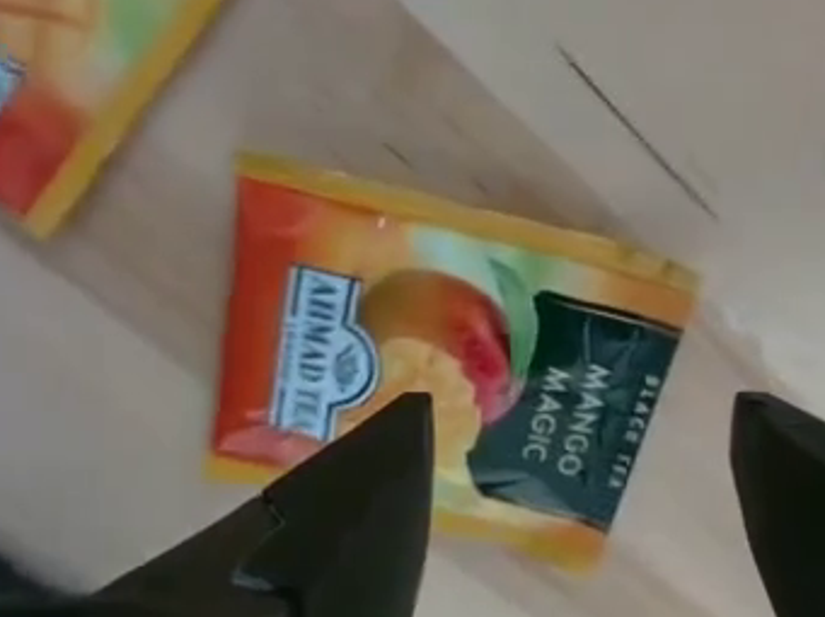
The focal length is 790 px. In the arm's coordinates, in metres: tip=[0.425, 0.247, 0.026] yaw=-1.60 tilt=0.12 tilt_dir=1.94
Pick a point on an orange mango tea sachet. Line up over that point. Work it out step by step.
Orange mango tea sachet: at (410, 293)
Going straight down, the gripper lands at: (606, 349)
Offset right in the image ≈ -0.033 m
Offset up in the image ≈ 0.009 m
Image right, in the arm's axes = (cos(yaw), sin(yaw)) = (cos(-1.60), sin(-1.60)) = (-0.029, -1.000)
Image up, in the arm's axes = (-sin(yaw), cos(yaw)) = (1.000, -0.029)
Move = offset right * image right + offset up * image up = -0.033 * (-0.029, -1.000) + 0.009 * (1.000, -0.029) = (0.010, 0.033) m
Goal = tip + move = (0.425, 0.247) + (0.010, 0.033) = (0.435, 0.280) m
Length of the move = sqrt(0.010^2 + 0.033^2) = 0.034 m
Lined up to begin with (within 0.02 m)? 0.034 >= 0.02, so no
